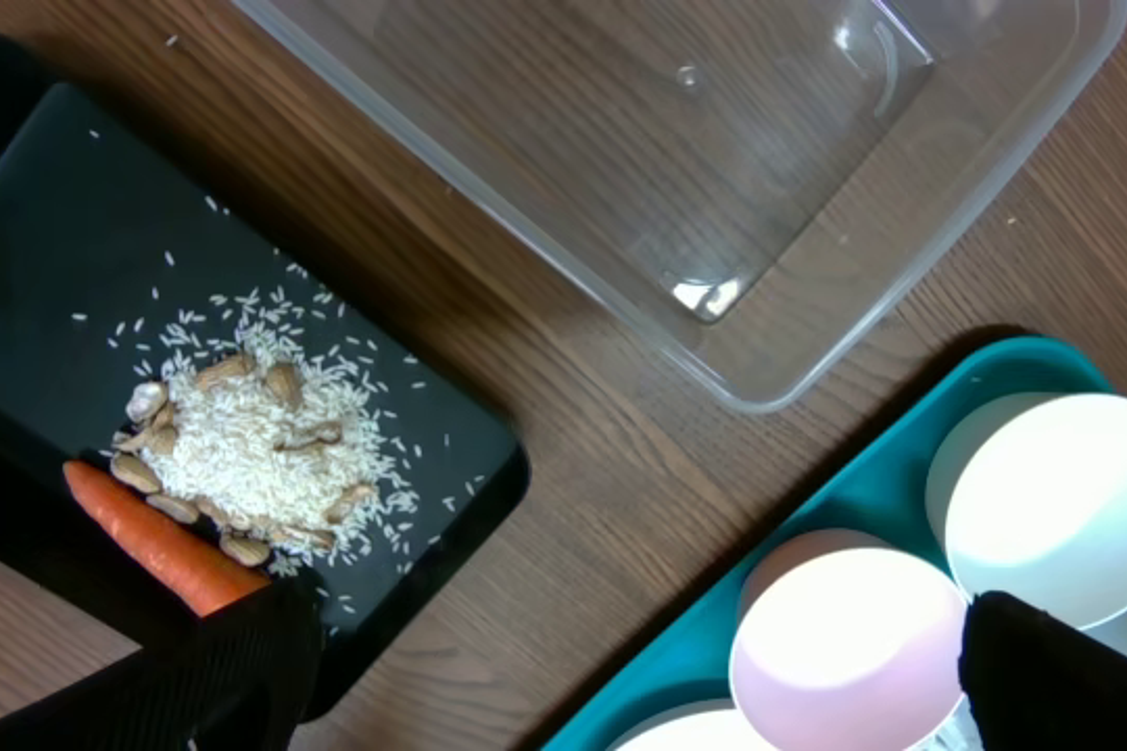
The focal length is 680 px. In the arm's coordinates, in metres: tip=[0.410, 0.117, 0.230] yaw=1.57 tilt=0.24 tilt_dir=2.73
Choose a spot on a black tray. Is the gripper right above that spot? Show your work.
Black tray: pixel (86, 205)
Going straight down, the gripper lands at: (592, 334)
Gap right in the picture: about -0.217 m
Gap up in the picture: about 0.058 m
Picture right, in the arm's axes = (cos(yaw), sin(yaw)) = (cos(1.57), sin(1.57)) = (0.001, 1.000)
Picture up, in the arm's axes = (-sin(yaw), cos(yaw)) = (-1.000, 0.001)
Move = gap right * picture right + gap up * picture up = -0.217 * (0.001, 1.000) + 0.058 * (-1.000, 0.001) = (-0.058, -0.217) m
Target = tip + move = (0.410, 0.117) + (-0.058, -0.217) = (0.352, -0.100) m
Distance to move = sqrt((-0.058)^2 + (-0.217)^2) = 0.225 m
Lined up (within 0.02 m)? 0.225 >= 0.02, so no
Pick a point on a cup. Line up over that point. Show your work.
Cup: pixel (1061, 493)
Going straight down, the gripper lands at: (592, 334)
Gap right in the picture: about 0.238 m
Gap up in the picture: about -0.081 m
Picture right, in the arm's axes = (cos(yaw), sin(yaw)) = (cos(1.57), sin(1.57)) = (0.001, 1.000)
Picture up, in the arm's axes = (-sin(yaw), cos(yaw)) = (-1.000, 0.001)
Move = gap right * picture right + gap up * picture up = 0.238 * (0.001, 1.000) + (-0.081) * (-1.000, 0.001) = (0.081, 0.238) m
Target = tip + move = (0.410, 0.117) + (0.081, 0.238) = (0.491, 0.355) m
Distance to move = sqrt(0.081^2 + 0.238^2) = 0.251 m
Lined up before moving (within 0.02 m)? 0.251 >= 0.02, so no
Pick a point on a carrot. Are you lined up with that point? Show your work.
Carrot: pixel (197, 572)
Going straight down, the gripper lands at: (592, 334)
Gap right in the picture: about -0.186 m
Gap up in the picture: about -0.108 m
Picture right, in the arm's axes = (cos(yaw), sin(yaw)) = (cos(1.57), sin(1.57)) = (0.001, 1.000)
Picture up, in the arm's axes = (-sin(yaw), cos(yaw)) = (-1.000, 0.001)
Move = gap right * picture right + gap up * picture up = -0.186 * (0.001, 1.000) + (-0.108) * (-1.000, 0.001) = (0.108, -0.186) m
Target = tip + move = (0.410, 0.117) + (0.108, -0.186) = (0.518, -0.069) m
Distance to move = sqrt(0.108^2 + (-0.186)^2) = 0.215 m
Lined up (within 0.02 m)? 0.215 >= 0.02, so no
